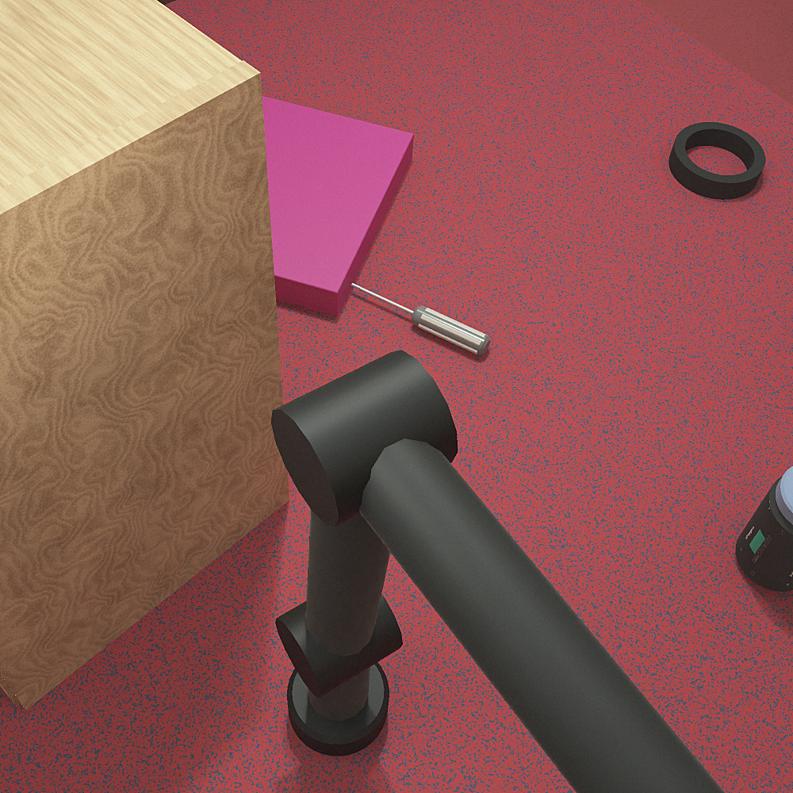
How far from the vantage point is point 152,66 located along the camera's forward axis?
534mm

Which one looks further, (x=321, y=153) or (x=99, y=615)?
(x=321, y=153)

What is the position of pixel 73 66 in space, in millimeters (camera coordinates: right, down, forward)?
(-165, -169, 531)

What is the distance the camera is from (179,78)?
530 mm

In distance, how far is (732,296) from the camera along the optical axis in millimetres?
1047

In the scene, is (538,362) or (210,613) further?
(538,362)

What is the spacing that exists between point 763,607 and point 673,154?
1.731ft

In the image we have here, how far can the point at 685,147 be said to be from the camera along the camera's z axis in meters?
1.165

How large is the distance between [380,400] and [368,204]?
0.645 m

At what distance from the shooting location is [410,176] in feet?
3.702

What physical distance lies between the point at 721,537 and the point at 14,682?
570 millimetres

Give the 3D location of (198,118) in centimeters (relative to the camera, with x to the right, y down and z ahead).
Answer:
(-9.9, -13.9, 52.2)

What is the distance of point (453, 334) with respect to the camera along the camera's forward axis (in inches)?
38.50

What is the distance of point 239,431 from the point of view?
2.456 ft

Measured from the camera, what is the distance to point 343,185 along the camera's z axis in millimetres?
1064

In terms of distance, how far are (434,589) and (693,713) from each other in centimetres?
46.0
